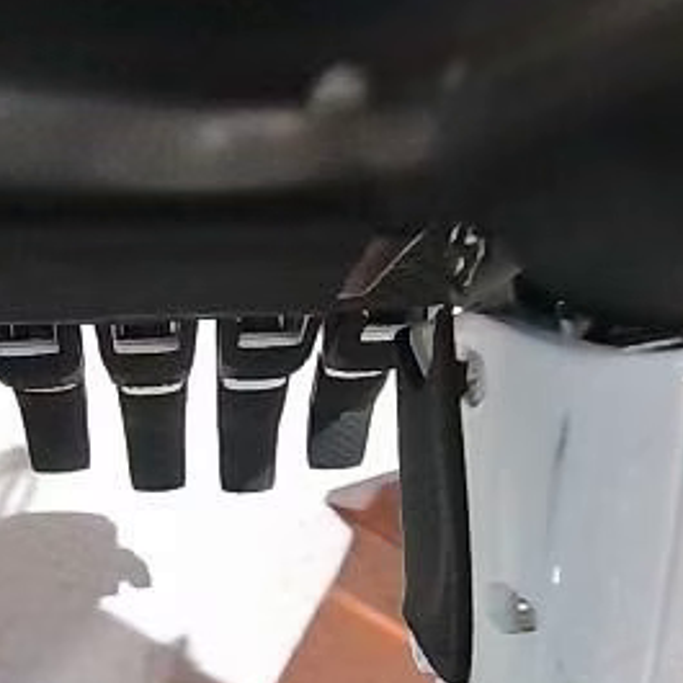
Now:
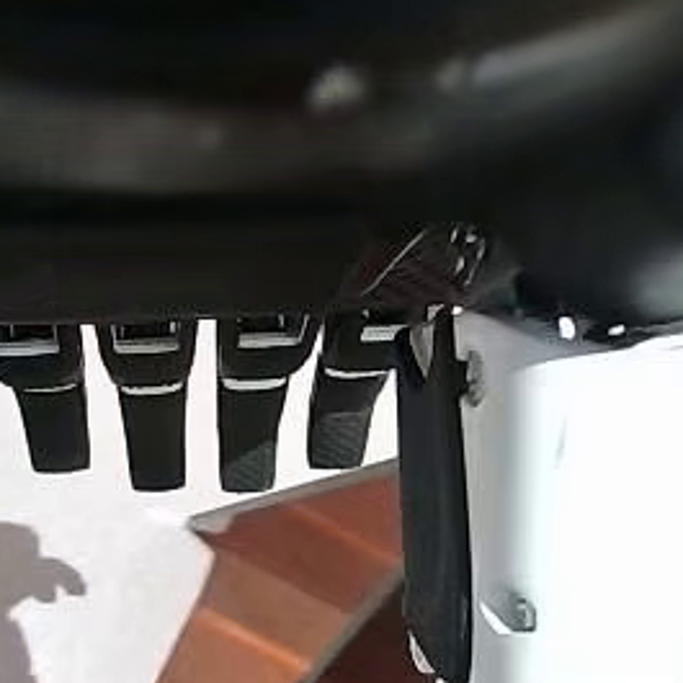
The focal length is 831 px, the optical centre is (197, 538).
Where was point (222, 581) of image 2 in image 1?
[361, 562]
